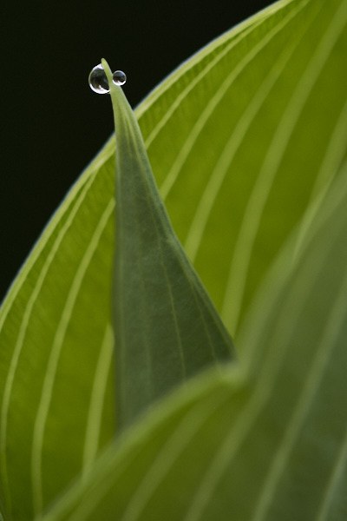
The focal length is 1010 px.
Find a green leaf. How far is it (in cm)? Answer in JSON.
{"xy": [153, 284], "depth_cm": 13.5}
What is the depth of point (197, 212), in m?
0.157
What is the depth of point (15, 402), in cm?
15.7
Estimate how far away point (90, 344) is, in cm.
15.6
